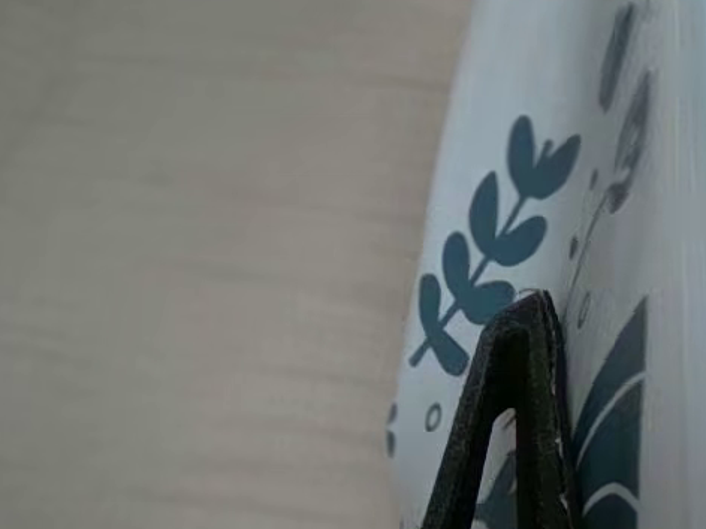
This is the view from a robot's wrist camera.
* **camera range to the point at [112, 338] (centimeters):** 24.1
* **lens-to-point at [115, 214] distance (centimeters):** 26.2
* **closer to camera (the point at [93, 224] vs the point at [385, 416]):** point at [385, 416]
